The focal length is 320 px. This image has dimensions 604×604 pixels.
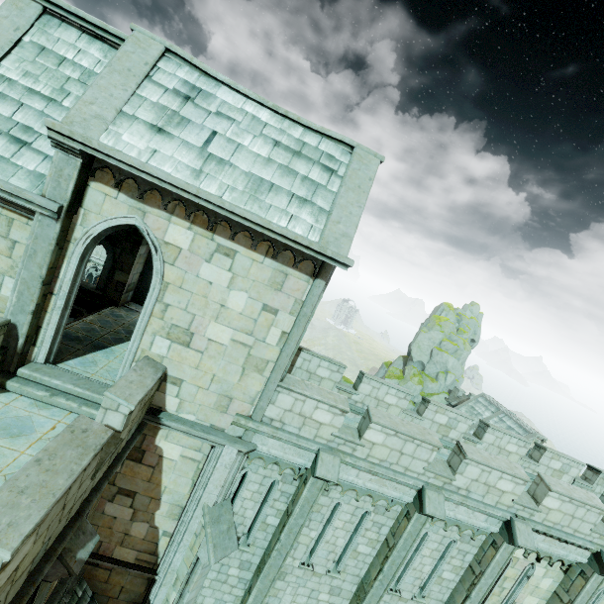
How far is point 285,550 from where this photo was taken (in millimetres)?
9262

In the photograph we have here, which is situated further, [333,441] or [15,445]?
[333,441]

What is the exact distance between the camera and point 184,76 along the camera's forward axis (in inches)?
294

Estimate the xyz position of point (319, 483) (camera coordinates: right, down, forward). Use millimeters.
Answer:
(481, 5064, 8894)

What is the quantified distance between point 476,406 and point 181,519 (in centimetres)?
3876

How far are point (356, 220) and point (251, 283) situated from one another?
3022mm

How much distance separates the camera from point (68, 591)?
8.49 m

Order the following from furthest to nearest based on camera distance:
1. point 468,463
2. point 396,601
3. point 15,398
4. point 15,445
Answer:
point 396,601, point 468,463, point 15,398, point 15,445

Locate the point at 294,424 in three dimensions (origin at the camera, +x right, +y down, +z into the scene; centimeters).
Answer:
(-21, 340, 886)

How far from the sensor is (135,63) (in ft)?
23.2

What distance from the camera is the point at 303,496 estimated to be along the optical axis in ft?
29.2

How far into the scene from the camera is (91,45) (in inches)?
319

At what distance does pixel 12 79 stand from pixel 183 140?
14.8 feet

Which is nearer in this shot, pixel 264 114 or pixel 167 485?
pixel 264 114

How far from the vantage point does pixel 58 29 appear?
26.2 feet

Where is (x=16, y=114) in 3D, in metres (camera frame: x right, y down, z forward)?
(-6.58, -4.33, 7.27)

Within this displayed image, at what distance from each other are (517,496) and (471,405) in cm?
3285

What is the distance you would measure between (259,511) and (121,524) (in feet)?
12.8

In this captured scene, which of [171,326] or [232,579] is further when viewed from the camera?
[232,579]

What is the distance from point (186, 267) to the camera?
7.80 m

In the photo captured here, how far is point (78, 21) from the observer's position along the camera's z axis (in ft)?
26.1

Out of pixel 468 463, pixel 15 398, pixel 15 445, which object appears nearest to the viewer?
pixel 15 445

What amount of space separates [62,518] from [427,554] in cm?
1072
